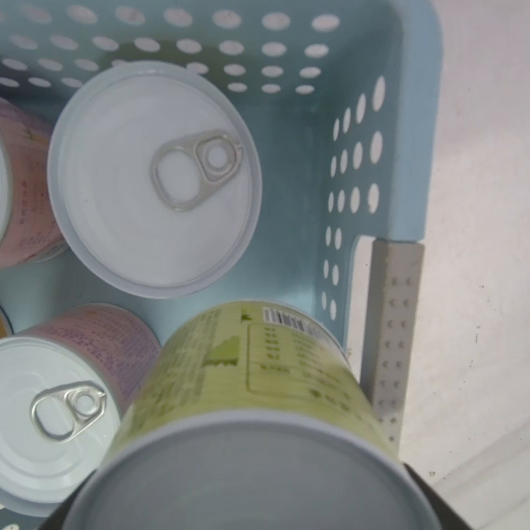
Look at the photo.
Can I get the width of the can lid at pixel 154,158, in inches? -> Probably around 3.0 in.
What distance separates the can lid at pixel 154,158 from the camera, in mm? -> Roughly 119 mm.
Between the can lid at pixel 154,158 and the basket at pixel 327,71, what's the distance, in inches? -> My estimate is 3.0 in.
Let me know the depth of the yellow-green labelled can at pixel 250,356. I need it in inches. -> 3.0 in, roughly.
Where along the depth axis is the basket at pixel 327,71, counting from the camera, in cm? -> Roughly 13.3 cm from the viewpoint.
